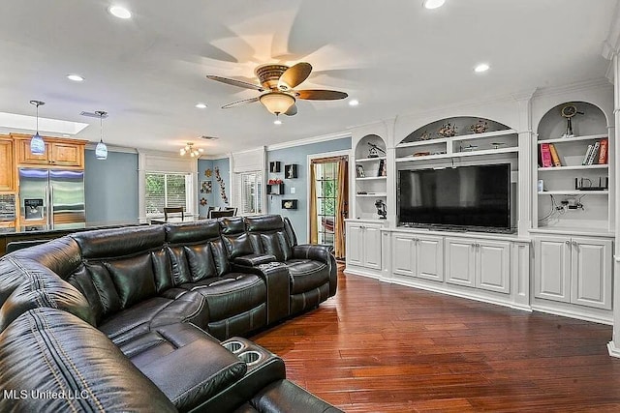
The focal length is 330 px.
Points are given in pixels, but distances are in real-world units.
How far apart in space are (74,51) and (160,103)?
1585 mm

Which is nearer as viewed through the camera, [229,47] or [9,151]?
[229,47]

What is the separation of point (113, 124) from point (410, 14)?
5.21 metres

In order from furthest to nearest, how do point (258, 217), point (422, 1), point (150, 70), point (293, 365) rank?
1. point (258, 217)
2. point (150, 70)
3. point (293, 365)
4. point (422, 1)

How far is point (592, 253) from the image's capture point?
138 inches

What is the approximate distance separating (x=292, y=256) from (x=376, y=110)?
96.1 inches

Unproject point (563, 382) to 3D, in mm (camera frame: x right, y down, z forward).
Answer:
(1806, 1257, 2375)

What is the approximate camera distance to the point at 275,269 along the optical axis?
345 centimetres

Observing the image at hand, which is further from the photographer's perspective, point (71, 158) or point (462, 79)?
point (71, 158)

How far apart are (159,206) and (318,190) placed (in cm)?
460

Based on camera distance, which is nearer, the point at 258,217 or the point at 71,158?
the point at 258,217

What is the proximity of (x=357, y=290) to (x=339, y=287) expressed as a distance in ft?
1.00

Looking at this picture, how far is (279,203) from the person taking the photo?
7980 mm

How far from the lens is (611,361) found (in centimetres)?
267

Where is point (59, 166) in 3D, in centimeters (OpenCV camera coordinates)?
(-482, -77, 642)

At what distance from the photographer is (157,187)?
353 inches

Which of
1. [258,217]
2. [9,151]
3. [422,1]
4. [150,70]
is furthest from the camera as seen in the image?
[9,151]

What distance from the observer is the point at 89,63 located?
304 cm

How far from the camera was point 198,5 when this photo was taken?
214 centimetres

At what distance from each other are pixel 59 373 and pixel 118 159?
8631 millimetres

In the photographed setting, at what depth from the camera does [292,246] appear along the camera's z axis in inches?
180

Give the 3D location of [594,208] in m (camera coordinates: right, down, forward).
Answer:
(3.29, 0.02, 3.85)

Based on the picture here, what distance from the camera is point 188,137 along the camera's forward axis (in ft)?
23.0
